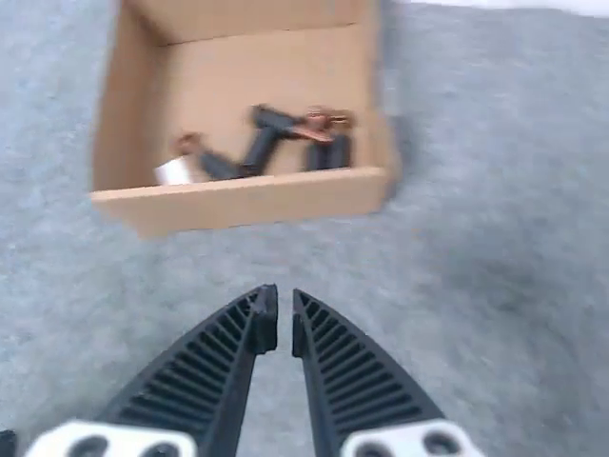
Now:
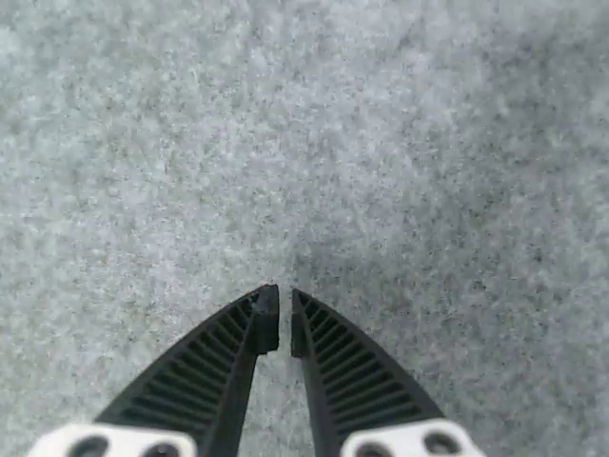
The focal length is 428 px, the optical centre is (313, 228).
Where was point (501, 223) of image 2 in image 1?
out of view
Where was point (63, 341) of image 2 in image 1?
out of view
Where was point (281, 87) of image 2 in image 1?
hidden
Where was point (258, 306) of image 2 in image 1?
on the gripper
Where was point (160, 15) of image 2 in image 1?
hidden
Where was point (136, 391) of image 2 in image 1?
on the gripper
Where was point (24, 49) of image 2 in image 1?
hidden
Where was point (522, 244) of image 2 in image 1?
out of view
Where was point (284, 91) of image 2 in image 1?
hidden
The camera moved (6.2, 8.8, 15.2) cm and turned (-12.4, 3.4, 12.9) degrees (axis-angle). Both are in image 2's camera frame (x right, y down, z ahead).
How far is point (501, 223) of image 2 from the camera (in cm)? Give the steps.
Match in image 1: out of view, so can't triangulate
Estimated depth ≈ 13.9 cm
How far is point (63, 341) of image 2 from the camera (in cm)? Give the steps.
Match in image 1: out of view, so can't triangulate
Estimated depth ≈ 14.2 cm
